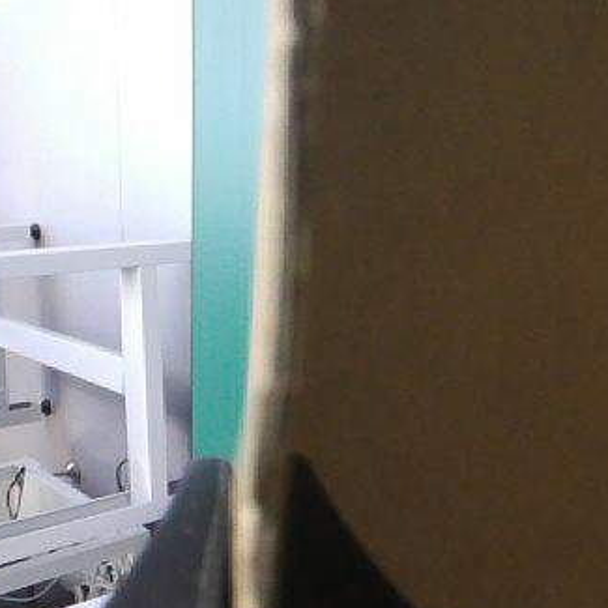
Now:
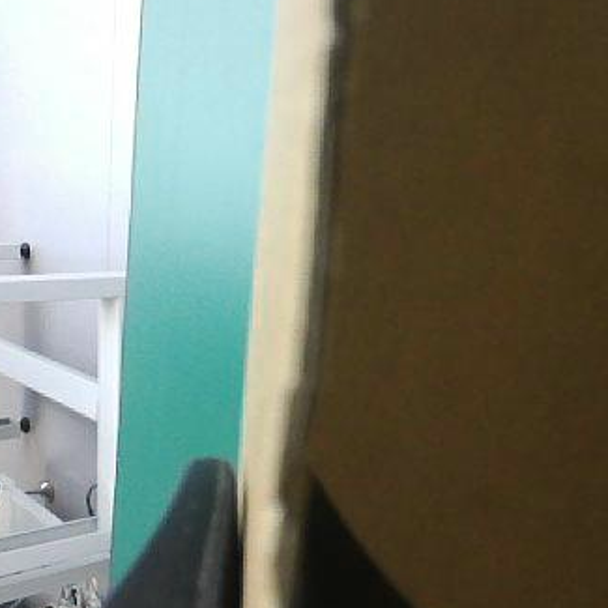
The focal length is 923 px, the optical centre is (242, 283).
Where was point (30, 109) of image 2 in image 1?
[31, 85]
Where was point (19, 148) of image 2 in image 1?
[21, 126]
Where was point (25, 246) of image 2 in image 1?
[35, 226]
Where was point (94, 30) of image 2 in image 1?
out of view
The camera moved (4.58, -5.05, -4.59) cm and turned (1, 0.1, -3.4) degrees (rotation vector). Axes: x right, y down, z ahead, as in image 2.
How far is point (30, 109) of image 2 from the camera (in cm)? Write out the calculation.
In image 1: (31, 85)
Lens distortion: small
With the camera's turn undone = (31, 85) rotated by (-1, -0.1, 3.4) degrees = (42, 90)
Shift in y = 90 - 109 = -19 px
Pixels from centre = 90 - 283 = -193 px
Depth = (focal length · move down - pixels from centre · move ahead) / shift = (923 · (-5.05) - (-193) · (-4.59)) / (-19) = (-4661.15 - 885.87) / (-19) = -5547.02 / (-19) = 291.9 cm
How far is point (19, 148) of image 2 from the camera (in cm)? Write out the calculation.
In image 1: (21, 126)
Lens distortion: small
With the camera's turn undone = (21, 126) rotated by (-1, -0.1, 3.4) degrees = (29, 130)
Shift in y = 130 - 148 = -18 px
Pixels from centre = 130 - 283 = -153 px
Depth = (focal length · move down - pixels from centre · move ahead) / shift = (923 · (-5.05) - (-153) · (-4.59)) / (-18) = (-4661.15 - 702.27) / (-18) = -5363.42 / (-18) = 298.0 cm
